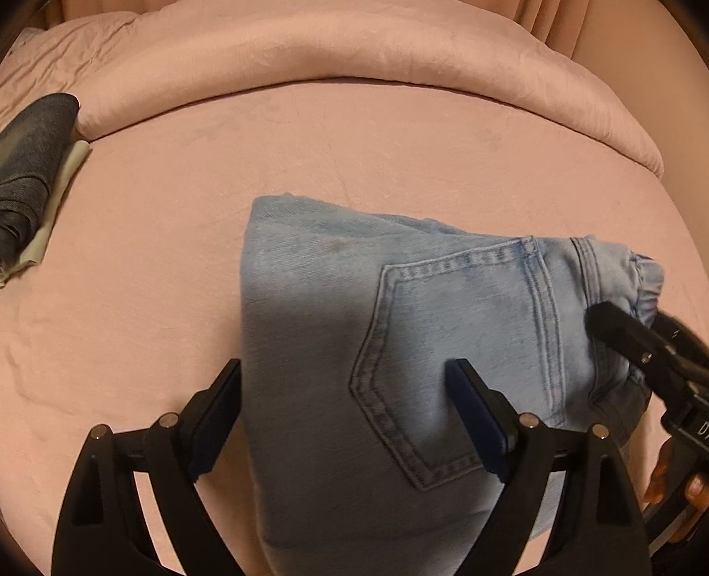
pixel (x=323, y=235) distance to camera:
10.9 centimetres.
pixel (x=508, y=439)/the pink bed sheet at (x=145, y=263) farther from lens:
The pink bed sheet at (x=145, y=263).
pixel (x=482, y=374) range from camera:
10.5 centimetres.
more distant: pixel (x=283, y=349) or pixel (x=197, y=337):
Pixel (x=197, y=337).
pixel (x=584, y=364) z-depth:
10.6 centimetres.
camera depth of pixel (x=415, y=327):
10.4 centimetres.
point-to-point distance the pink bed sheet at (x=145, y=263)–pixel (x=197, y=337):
6.8 centimetres.
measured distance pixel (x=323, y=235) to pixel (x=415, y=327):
5.1 centimetres.
